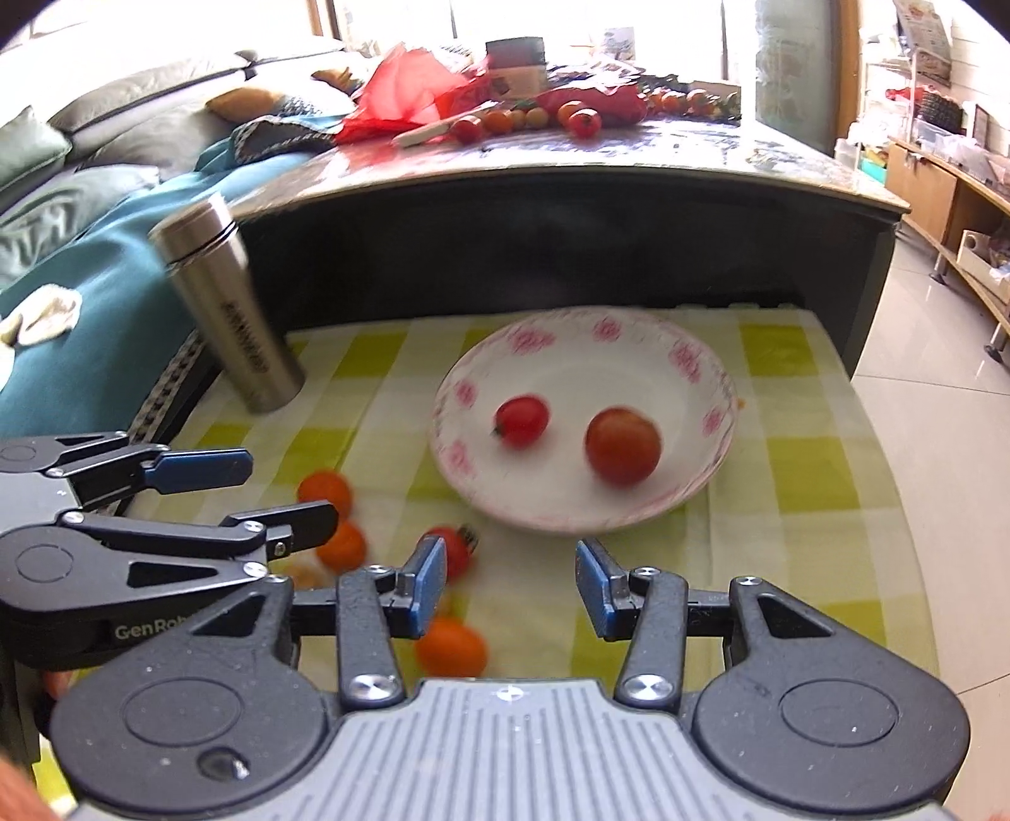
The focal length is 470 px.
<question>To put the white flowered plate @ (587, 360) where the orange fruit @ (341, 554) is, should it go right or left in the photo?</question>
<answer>Left.</answer>
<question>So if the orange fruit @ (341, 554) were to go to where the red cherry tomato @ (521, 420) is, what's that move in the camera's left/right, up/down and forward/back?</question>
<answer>Right: 9.8 cm, then up: 7.3 cm, then forward: 2.7 cm.</answer>
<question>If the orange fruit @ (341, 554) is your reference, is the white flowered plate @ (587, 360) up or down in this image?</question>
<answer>Up.</answer>
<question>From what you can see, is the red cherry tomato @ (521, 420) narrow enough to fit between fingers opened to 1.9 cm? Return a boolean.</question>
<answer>False</answer>
